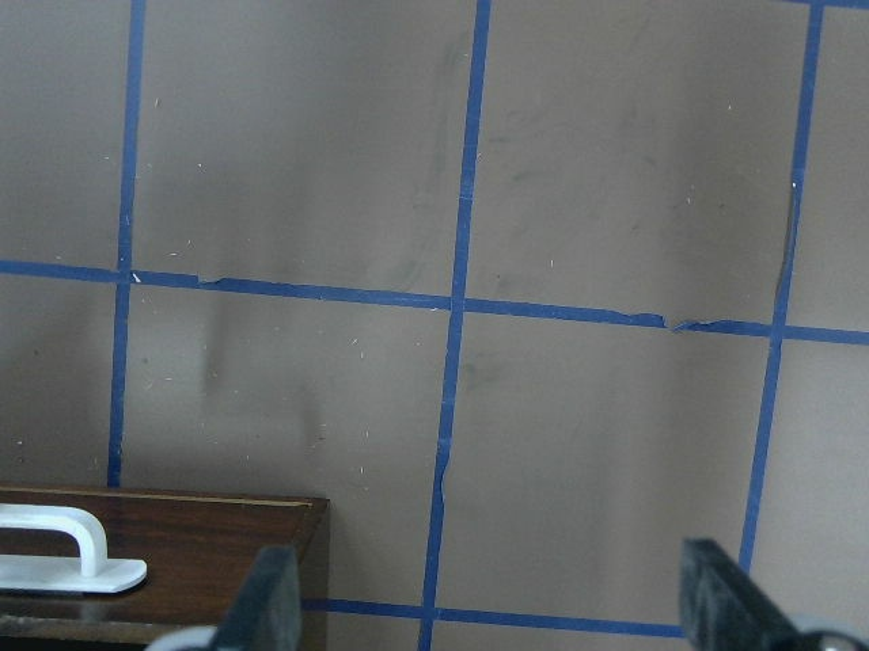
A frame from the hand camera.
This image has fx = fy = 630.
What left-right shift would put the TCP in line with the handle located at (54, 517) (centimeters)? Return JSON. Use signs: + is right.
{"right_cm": -22.4}
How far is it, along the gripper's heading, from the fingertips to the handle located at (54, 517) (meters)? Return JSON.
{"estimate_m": 0.177}
